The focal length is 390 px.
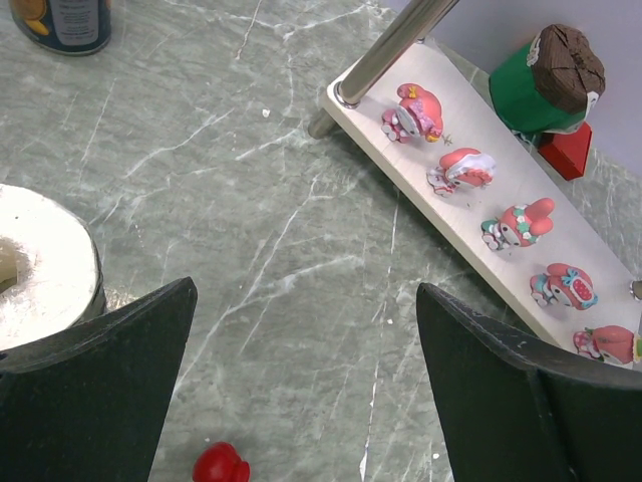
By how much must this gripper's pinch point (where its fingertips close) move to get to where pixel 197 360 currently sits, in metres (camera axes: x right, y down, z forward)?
(-0.095, 0.079, 0.172)

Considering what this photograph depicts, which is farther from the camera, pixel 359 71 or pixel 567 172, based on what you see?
pixel 567 172

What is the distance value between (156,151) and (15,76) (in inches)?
4.69

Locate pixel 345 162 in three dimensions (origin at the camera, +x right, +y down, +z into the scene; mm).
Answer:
(30, -93, 450)

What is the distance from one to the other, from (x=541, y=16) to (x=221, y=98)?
481mm

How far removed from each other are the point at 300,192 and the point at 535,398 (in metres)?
0.359

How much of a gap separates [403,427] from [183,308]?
32.7cm

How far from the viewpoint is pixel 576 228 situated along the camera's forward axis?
515mm

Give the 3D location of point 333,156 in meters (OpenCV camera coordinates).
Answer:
(0.016, -0.099, 0.444)

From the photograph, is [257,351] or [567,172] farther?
[567,172]

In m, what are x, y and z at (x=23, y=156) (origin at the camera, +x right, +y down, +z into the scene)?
(-0.232, -0.068, 0.304)

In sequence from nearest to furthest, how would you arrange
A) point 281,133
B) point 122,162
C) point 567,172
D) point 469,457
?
1. point 469,457
2. point 122,162
3. point 281,133
4. point 567,172

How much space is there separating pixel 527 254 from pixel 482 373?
1.370ft

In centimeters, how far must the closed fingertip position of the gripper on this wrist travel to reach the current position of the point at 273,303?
22.2

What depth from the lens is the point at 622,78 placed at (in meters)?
0.620

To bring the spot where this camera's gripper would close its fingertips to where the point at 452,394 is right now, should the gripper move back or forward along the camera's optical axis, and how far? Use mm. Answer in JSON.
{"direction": "back", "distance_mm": 43}

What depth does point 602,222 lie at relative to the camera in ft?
2.231

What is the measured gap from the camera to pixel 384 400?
39.0 cm

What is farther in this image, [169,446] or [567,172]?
[567,172]

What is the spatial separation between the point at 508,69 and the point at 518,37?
0.048 meters

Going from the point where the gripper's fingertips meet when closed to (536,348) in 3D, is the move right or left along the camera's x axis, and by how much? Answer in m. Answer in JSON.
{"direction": "right", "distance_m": 0.053}

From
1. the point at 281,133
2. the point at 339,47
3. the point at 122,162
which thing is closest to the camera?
the point at 122,162

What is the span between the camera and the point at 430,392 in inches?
16.40

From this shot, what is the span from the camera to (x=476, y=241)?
418 mm

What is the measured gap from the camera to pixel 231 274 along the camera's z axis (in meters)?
0.354

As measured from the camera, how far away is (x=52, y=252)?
0.677 ft

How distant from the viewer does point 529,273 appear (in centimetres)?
44.4
